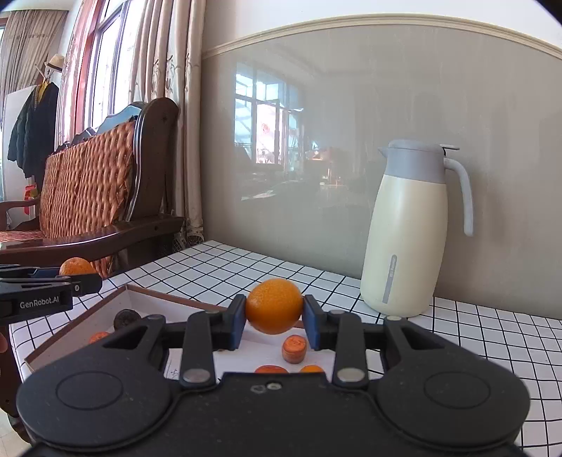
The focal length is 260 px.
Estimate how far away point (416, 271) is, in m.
0.345
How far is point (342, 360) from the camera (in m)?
0.064
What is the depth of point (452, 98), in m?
0.350
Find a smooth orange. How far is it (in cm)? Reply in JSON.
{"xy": [274, 305], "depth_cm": 12.6}
